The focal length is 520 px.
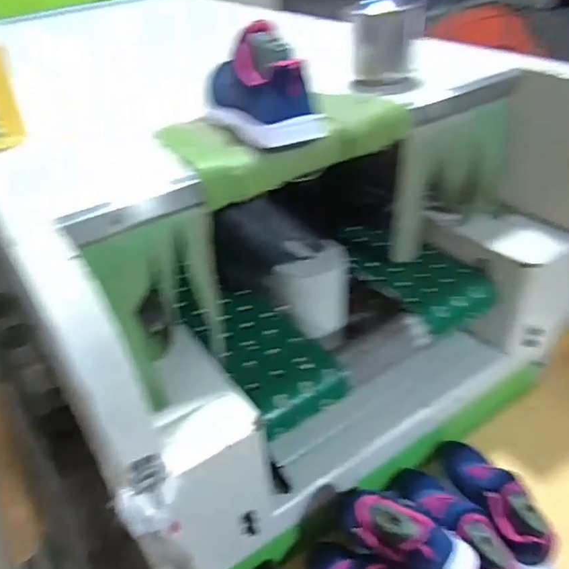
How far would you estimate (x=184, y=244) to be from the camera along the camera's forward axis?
1.760 ft

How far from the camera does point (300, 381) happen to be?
62.5 centimetres

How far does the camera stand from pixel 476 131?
29.02 inches

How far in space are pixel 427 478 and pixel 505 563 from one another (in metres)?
0.152

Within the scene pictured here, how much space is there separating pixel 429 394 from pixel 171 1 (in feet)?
2.924

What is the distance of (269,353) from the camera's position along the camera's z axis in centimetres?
66.7

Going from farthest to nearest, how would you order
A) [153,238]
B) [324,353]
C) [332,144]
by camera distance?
1. [324,353]
2. [332,144]
3. [153,238]

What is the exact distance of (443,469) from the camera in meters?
0.775

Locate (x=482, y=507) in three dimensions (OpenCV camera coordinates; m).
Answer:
(0.257, 0.291, 0.677)

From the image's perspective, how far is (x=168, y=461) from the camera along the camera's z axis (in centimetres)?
48.2

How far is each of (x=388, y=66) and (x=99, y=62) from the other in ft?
1.933

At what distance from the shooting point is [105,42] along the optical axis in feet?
3.261

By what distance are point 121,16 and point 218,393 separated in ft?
2.622

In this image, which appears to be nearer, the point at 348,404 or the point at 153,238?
the point at 153,238

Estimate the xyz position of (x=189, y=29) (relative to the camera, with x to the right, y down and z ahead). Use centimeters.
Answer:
(-19.6, -52.2, 108.2)

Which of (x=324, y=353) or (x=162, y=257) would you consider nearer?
(x=162, y=257)

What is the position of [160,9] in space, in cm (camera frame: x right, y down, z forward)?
(-24.6, -54.1, 103.6)

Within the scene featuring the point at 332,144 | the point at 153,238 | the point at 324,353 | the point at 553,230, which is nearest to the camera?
the point at 153,238

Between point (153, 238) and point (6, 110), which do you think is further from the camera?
point (6, 110)

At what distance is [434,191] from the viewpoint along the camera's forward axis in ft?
2.529

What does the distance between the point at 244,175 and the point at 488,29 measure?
909mm

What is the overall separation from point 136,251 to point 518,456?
65.6 cm

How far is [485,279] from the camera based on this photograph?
75.4 cm
